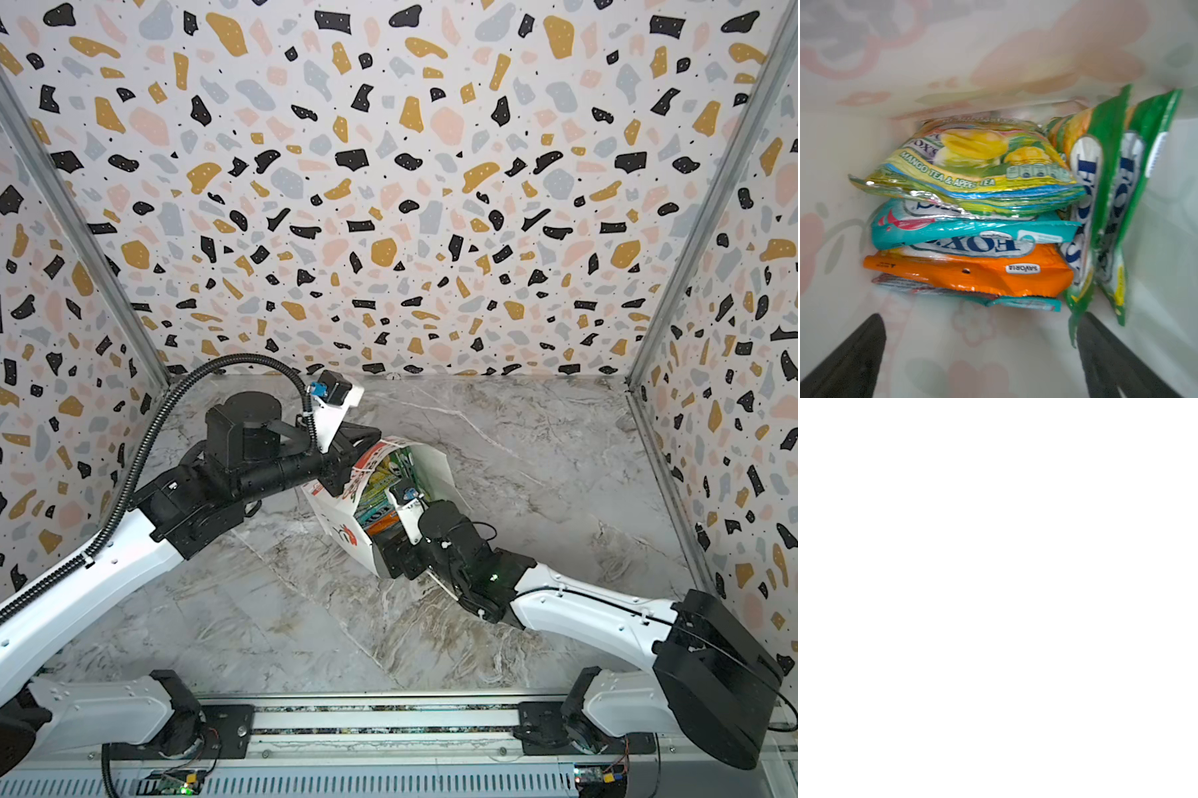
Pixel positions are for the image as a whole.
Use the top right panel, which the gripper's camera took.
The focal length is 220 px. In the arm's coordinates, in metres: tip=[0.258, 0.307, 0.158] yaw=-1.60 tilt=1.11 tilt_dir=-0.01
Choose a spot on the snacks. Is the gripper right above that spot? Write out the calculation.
Snacks: pixel (970, 213)
Going straight down, the gripper lands at: (983, 343)
Error right in the picture ≈ -0.007 m
Error up in the picture ≈ 0.065 m
Picture right, in the arm's axes = (cos(yaw), sin(yaw)) = (cos(-1.60), sin(-1.60)) = (-0.029, -1.000)
Picture up, in the arm's axes = (-sin(yaw), cos(yaw)) = (1.000, -0.029)
Move = error right × picture right + error up × picture up = -0.007 × (-0.029, -1.000) + 0.065 × (1.000, -0.029) = (0.065, 0.005) m
Goal = tip + move = (0.258, 0.307) + (0.065, 0.005) = (0.323, 0.312) m
Distance to move = √(0.065² + 0.005²) = 0.065 m
Lined up (within 0.02 m)? 0.065 ≥ 0.02, so no
